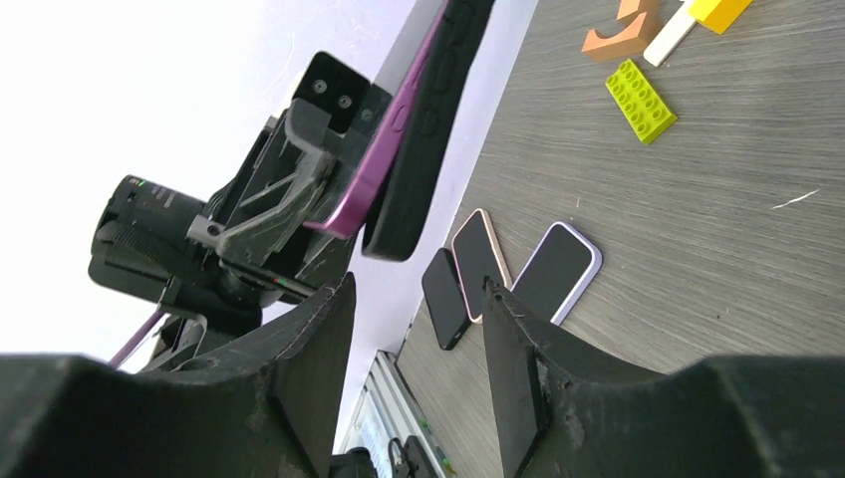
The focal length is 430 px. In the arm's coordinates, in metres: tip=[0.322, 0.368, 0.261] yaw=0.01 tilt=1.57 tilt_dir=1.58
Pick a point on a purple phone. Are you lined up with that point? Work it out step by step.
Purple phone: at (347, 218)
Where the gripper would land if it went straight down: (786, 406)
Offset right in the picture ~ 0.031 m, ignoring height (the point only appears left of the landing spot because of the viewpoint)
Offset up in the picture ~ -0.008 m, ignoring height (the point only appears above the landing spot because of the viewpoint)
Picture right, in the arm's axes = (cos(yaw), sin(yaw)) = (cos(0.01), sin(0.01)) = (1.000, 0.010)
Picture up, in the arm's axes = (-sin(yaw), cos(yaw)) = (-0.010, 1.000)
Move = offset right * picture right + offset up * picture up = 0.031 * (1.000, 0.010) + (-0.008) * (-0.010, 1.000) = (0.031, -0.008) m
Goal = tip + move = (0.322, 0.368) + (0.031, -0.008) = (0.353, 0.360) m
Distance to move = sqrt(0.031**2 + (-0.008)**2) = 0.032 m
Lined up (within 0.02 m)? 0.032 >= 0.02, so no
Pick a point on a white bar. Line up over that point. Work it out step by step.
White bar: at (682, 22)
Where the gripper would land if it went straight down: (786, 406)
Offset right in the picture ~ 0.081 m, ignoring height (the point only appears left of the landing spot because of the viewpoint)
Offset up in the picture ~ 0.302 m
Picture right, in the arm's axes = (cos(yaw), sin(yaw)) = (cos(0.01), sin(0.01)) = (1.000, 0.010)
Picture up, in the arm's axes = (-sin(yaw), cos(yaw)) = (-0.010, 1.000)
Move = offset right * picture right + offset up * picture up = 0.081 * (1.000, 0.010) + 0.302 * (-0.010, 1.000) = (0.078, 0.303) m
Goal = tip + move = (0.322, 0.368) + (0.078, 0.303) = (0.400, 0.671) m
Distance to move = sqrt(0.078**2 + 0.303**2) = 0.313 m
Lined up already (within 0.02 m)? 0.313 >= 0.02, so no
